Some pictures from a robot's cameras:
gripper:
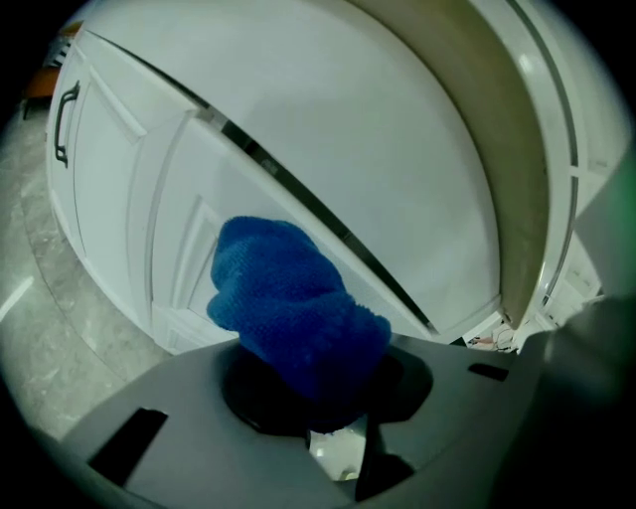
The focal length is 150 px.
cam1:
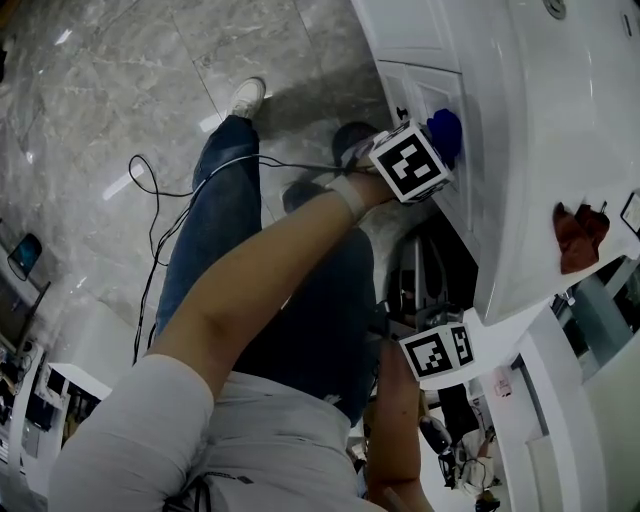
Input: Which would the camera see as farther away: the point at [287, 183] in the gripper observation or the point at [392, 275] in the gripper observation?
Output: the point at [392, 275] in the gripper observation
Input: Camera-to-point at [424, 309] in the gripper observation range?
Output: 117 millimeters
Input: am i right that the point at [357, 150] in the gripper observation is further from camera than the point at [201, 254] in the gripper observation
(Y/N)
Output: N
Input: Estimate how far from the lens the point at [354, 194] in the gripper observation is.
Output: 73 millimeters
